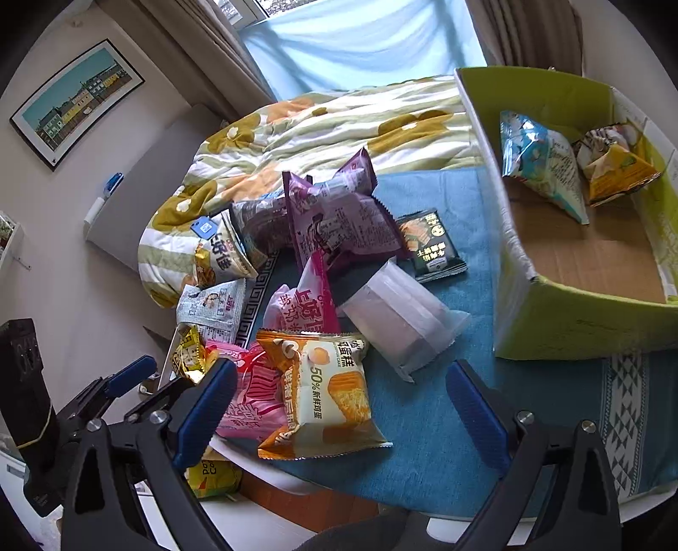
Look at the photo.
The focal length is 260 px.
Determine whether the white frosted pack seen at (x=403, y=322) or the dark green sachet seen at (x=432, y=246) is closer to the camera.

the white frosted pack

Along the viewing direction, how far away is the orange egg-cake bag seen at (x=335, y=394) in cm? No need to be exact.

17 cm

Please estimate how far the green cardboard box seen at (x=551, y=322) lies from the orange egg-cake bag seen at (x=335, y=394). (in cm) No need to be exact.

14 cm

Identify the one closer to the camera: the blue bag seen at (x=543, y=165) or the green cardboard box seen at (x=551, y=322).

the green cardboard box

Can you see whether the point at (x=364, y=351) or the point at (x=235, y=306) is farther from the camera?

the point at (x=235, y=306)

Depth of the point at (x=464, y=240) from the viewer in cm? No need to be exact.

24 cm

